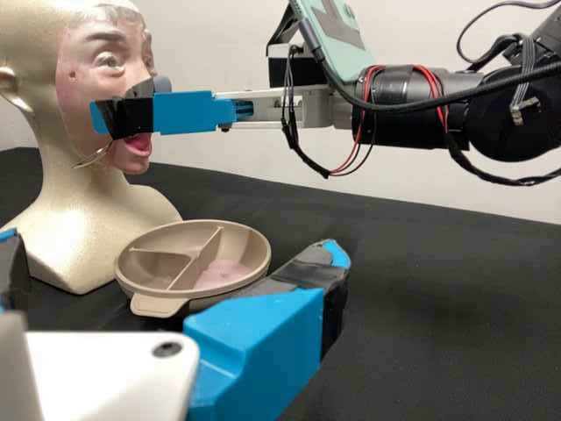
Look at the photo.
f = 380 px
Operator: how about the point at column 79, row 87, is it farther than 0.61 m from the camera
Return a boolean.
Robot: False
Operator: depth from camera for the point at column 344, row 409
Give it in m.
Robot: Roughly 0.353 m from the viewpoint.
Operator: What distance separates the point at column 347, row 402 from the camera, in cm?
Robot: Estimated at 35.8 cm.
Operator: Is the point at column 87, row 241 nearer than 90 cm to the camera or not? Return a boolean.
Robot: True
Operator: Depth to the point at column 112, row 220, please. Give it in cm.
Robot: About 56.9 cm.
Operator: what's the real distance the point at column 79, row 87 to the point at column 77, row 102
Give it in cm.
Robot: About 1.8 cm apart.
